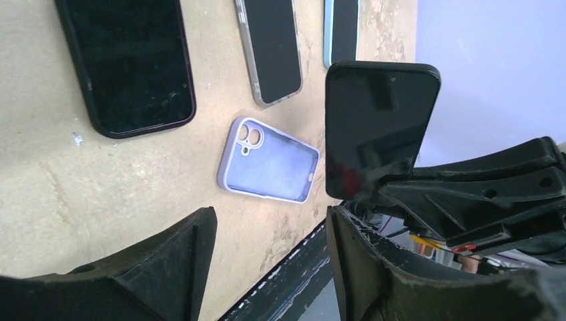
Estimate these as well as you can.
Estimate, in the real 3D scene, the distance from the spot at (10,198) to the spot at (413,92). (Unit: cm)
24.7 centimetres
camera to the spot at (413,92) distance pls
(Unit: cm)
18.1 centimetres
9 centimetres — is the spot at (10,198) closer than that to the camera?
No
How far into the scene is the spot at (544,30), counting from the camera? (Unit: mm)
541 millimetres
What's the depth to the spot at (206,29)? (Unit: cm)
23.9 centimetres
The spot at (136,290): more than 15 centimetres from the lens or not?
No
